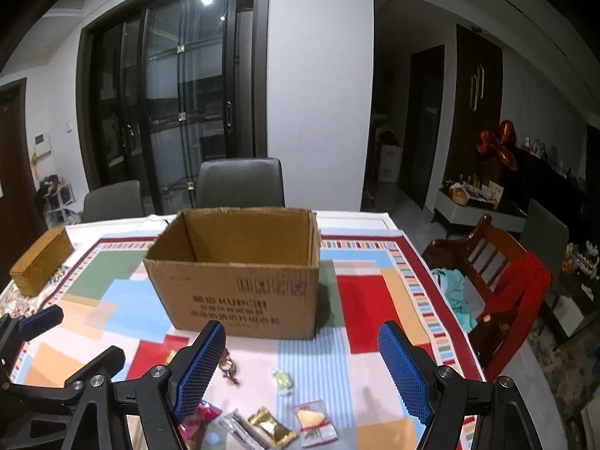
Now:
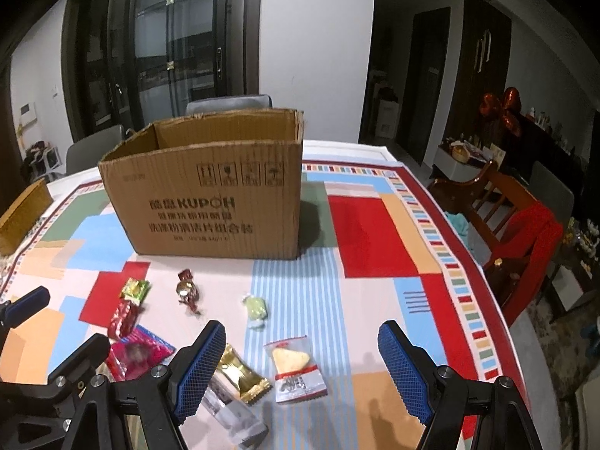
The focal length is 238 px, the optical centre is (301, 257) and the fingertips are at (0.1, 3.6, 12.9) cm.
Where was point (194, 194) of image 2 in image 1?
[233, 296]
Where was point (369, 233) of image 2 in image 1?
[371, 312]
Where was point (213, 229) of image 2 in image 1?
[247, 320]
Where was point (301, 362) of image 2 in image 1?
[319, 419]
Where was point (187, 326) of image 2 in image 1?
[229, 394]
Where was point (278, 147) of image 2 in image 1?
[302, 271]
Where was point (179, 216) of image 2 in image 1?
[218, 309]
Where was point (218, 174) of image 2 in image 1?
[254, 286]
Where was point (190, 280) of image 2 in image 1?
[228, 357]
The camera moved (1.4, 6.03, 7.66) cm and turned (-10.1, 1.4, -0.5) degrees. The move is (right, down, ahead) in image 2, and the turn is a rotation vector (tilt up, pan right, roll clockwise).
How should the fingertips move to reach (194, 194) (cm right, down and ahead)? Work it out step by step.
Match in image 1: (233, 296)
Lens distortion: too large to triangulate
Depth by eye ≈ 21.3 cm
Right of the camera ≈ -10.7 cm
Down from the camera ≈ -6.2 cm
Offset = (right, down, depth) - fingertips = (-10.7, -6.2, 21.3) - (0.1, 3.6, 12.9) = (-10.8, -9.8, 8.4) cm
Is that point where the fingertips would close? no
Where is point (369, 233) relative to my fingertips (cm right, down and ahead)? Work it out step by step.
Match in image 1: (371, 312)
Lens distortion: too large to triangulate
Depth by eye ≈ 33.3 cm
Right of the camera ≈ 9.8 cm
Down from the camera ≈ -3.4 cm
Offset = (right, down, depth) - fingertips = (9.8, -3.4, 33.3) - (0.1, 3.6, 12.9) = (9.7, -7.0, 20.4) cm
Is that point where the fingertips would close? no
